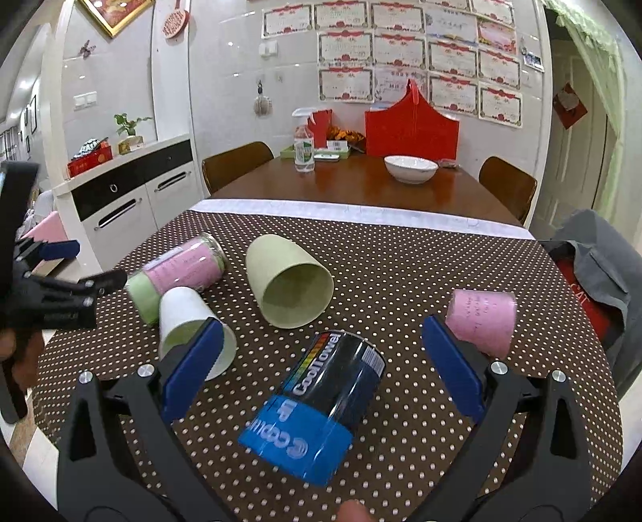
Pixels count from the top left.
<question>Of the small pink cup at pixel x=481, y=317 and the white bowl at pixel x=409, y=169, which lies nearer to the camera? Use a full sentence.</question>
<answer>The nearer to the camera, of the small pink cup at pixel x=481, y=317 and the white bowl at pixel x=409, y=169, is the small pink cup.</answer>
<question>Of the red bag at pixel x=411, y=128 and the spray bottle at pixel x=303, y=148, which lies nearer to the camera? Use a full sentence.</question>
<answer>The nearer to the camera, of the red bag at pixel x=411, y=128 and the spray bottle at pixel x=303, y=148, is the spray bottle.</answer>
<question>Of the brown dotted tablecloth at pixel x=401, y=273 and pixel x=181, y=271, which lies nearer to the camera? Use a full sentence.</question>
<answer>The nearer to the camera, of the brown dotted tablecloth at pixel x=401, y=273 and pixel x=181, y=271, is pixel x=181, y=271.</answer>
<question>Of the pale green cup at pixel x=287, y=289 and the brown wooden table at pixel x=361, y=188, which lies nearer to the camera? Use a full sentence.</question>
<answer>The nearer to the camera, of the pale green cup at pixel x=287, y=289 and the brown wooden table at pixel x=361, y=188, is the pale green cup.</answer>
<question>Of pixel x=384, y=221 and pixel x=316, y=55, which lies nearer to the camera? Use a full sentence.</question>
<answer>The nearer to the camera, of pixel x=384, y=221 and pixel x=316, y=55, is pixel x=384, y=221.</answer>
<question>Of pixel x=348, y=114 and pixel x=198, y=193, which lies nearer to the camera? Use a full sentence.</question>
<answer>The nearer to the camera, of pixel x=348, y=114 and pixel x=198, y=193, is pixel x=348, y=114.</answer>
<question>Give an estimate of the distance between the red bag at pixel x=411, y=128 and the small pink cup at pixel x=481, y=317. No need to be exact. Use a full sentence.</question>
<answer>Measured point to point, the red bag at pixel x=411, y=128 and the small pink cup at pixel x=481, y=317 are 0.94 meters apart.</answer>
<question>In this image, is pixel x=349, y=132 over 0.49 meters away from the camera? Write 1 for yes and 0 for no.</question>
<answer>1</answer>
